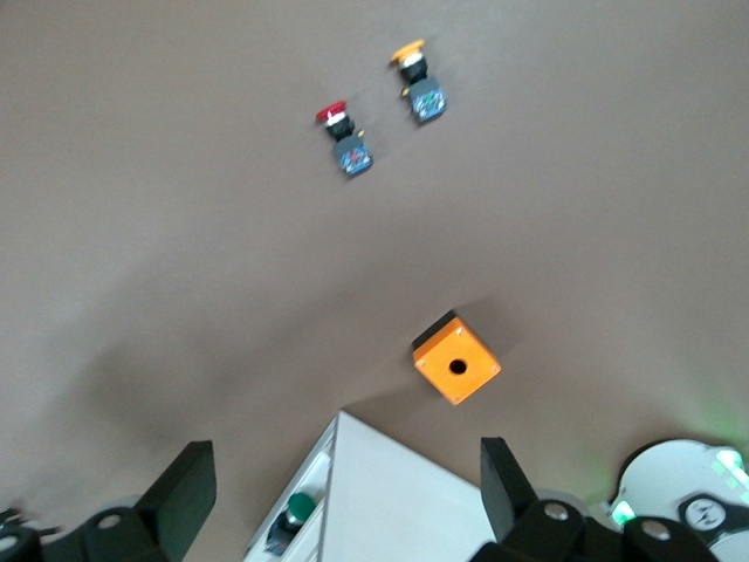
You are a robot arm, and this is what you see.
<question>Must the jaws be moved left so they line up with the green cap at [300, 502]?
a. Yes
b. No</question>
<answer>a.</answer>
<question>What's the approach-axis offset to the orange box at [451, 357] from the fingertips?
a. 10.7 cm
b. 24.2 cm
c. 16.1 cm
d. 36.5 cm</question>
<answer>d.</answer>
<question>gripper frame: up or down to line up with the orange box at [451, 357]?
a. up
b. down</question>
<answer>b.</answer>
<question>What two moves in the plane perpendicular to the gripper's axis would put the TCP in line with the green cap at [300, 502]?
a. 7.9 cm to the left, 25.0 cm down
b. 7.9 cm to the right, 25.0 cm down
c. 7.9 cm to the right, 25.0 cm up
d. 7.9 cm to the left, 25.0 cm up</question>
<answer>a.</answer>
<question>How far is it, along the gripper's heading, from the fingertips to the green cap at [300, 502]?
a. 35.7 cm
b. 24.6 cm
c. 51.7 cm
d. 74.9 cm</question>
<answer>a.</answer>
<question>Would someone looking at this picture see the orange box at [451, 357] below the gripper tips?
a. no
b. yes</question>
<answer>a.</answer>
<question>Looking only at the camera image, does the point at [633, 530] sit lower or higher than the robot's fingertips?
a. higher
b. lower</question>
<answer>b.</answer>
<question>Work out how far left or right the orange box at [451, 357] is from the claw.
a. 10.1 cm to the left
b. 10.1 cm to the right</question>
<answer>b.</answer>
